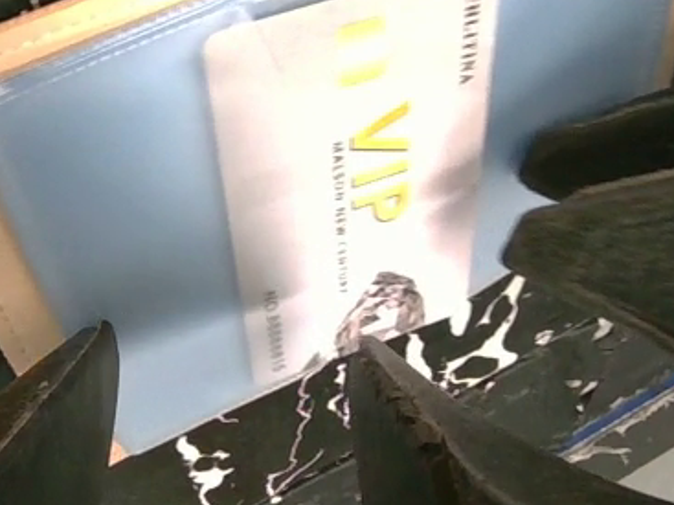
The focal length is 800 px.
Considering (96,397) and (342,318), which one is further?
(342,318)

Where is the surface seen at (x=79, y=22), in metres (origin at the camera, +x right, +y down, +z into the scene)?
(-0.038, -0.034, 0.113)

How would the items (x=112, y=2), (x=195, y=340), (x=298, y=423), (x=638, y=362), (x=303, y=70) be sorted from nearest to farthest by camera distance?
(x=112, y=2) < (x=303, y=70) < (x=195, y=340) < (x=298, y=423) < (x=638, y=362)

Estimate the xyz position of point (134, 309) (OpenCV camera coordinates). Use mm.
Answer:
(-39, 11, 149)

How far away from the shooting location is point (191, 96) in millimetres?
128

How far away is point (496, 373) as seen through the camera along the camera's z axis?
0.816 feet

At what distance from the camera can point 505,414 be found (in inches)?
10.63

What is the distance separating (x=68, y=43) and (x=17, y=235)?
0.112ft

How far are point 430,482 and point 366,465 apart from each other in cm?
4.1

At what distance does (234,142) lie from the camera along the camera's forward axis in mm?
137

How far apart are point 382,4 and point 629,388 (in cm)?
21.4

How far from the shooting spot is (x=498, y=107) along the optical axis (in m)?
0.16

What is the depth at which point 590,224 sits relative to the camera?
140 millimetres

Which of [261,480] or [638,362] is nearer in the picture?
[261,480]

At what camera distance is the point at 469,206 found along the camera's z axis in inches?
6.91

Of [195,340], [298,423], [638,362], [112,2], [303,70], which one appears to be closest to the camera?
[112,2]

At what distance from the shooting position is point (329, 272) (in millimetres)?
167

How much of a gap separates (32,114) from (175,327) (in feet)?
0.18

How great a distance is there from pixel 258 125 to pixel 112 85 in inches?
1.07

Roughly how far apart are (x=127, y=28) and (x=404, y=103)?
0.180ft

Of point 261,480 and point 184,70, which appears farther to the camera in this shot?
point 261,480

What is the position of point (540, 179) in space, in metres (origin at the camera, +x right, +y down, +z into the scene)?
(0.043, -0.016, 0.175)

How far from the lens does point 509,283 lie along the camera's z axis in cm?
22.2
